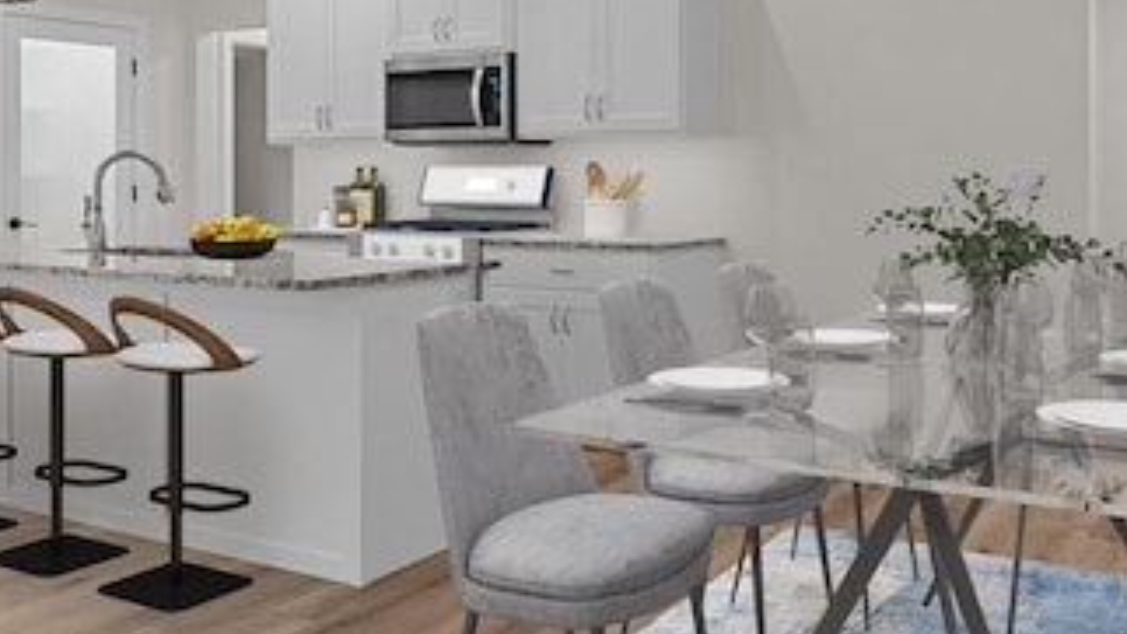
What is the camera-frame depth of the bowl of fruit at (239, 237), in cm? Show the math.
Opposite edges: (189, 236), (279, 236)
True span across the view ≈ 29.6 cm
Span in pixels = 279 - 189 = 90 px
Focal length ≈ 1270 px
Depth = focal length * true span / span in pixels = 1270 * 29.6 / 90 = 417.7 cm
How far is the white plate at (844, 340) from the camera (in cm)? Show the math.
Opposite edges: (808, 340), (890, 341)
True span across the view ≈ 18.3 cm
Span in pixels = sqrt((890 - 808)^2 + (341 - 340)^2) = 82 px
Depth = focal length * true span / span in pixels = 1270 * 18.3 / 82 = 283.4 cm
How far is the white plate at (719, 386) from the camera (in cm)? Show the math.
Opposite edges: (644, 380), (779, 386)
True span across the view ≈ 24.8 cm
Span in pixels = sqrt((779 - 644)^2 + (386 - 380)^2) = 135 px
Depth = focal length * true span / span in pixels = 1270 * 24.8 / 135 = 233.3 cm
